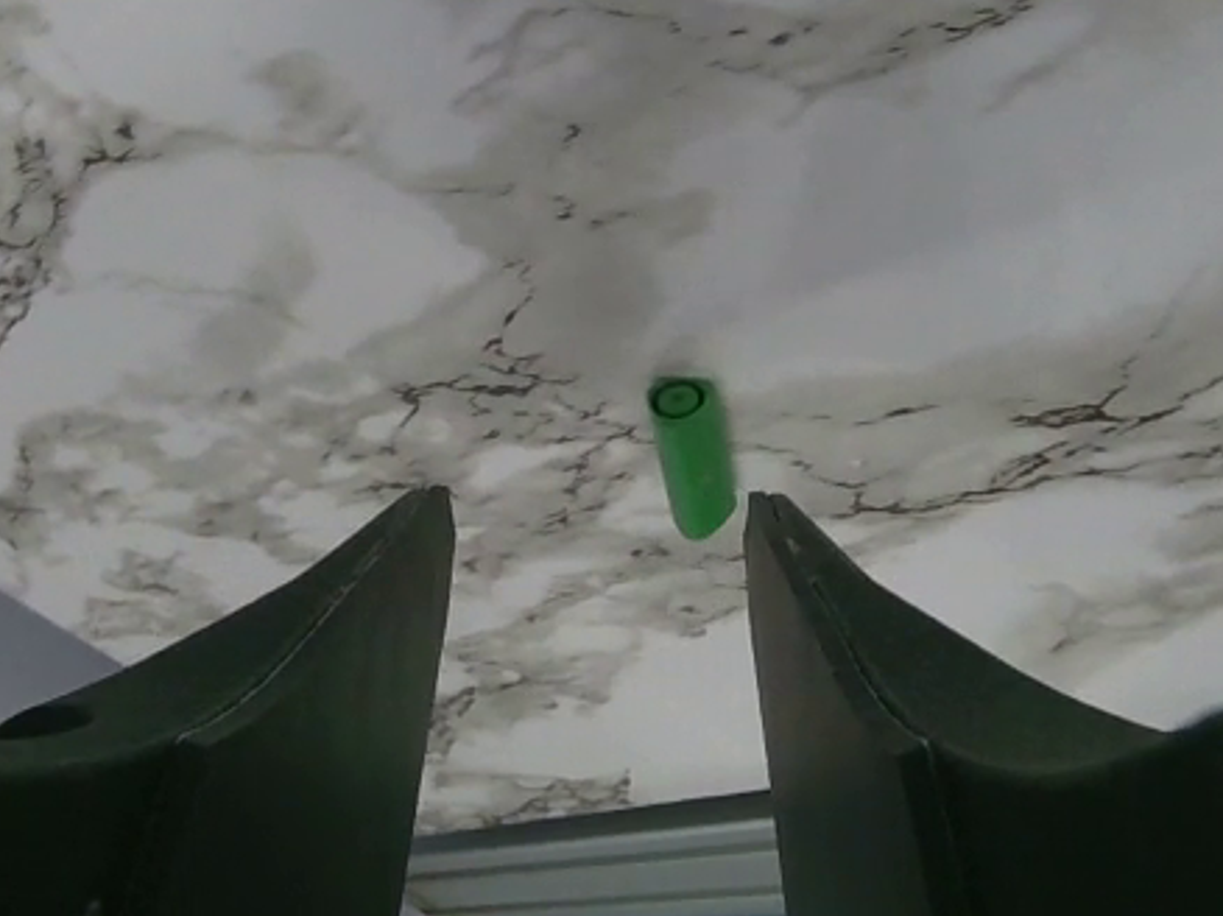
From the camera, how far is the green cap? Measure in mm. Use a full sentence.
The estimated depth of the green cap from the camera is 188 millimetres.
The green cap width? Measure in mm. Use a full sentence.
The green cap is approximately 12 millimetres in width.
